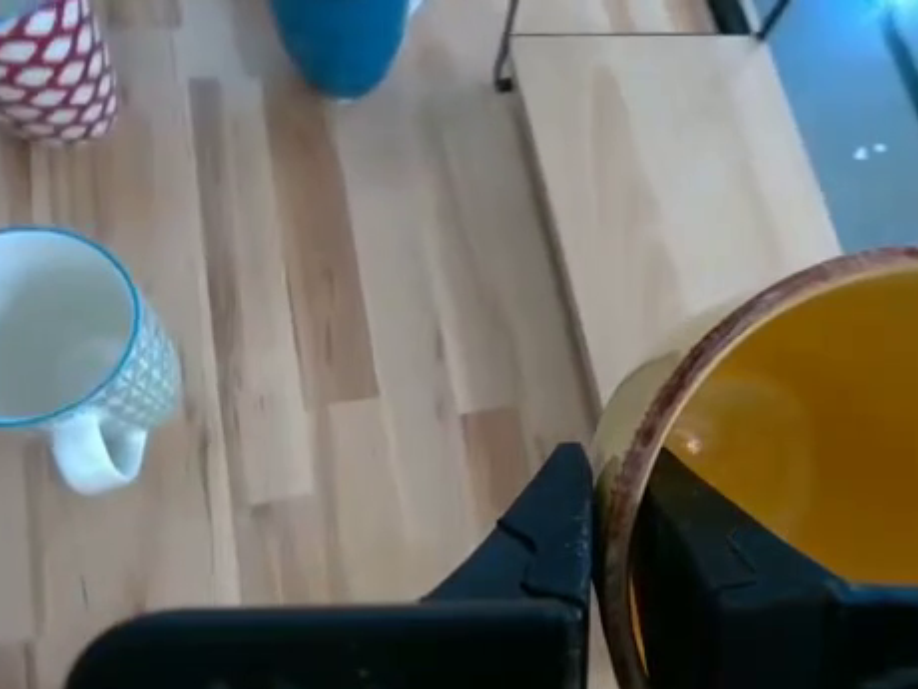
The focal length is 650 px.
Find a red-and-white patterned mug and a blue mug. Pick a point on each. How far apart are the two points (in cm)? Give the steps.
Red-and-white patterned mug: at (20, 52), depth ~ 30.8 cm
Blue mug: at (340, 32), depth ~ 37.0 cm
Offset across the image ~ 14.0 cm
Depth offset = 37.0 - 30.8 = 6.2 cm
Distance = sqrt(offset across the image**2 + depth offset**2) = sqrt(14.0**2 + 6.2**2) = 15.3 cm
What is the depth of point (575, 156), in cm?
41.7
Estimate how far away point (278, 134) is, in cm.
42.1
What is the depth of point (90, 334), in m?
0.350
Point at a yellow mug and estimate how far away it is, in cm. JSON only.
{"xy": [917, 406], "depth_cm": 12.9}
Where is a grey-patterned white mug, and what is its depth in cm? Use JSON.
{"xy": [34, 346], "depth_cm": 31.6}
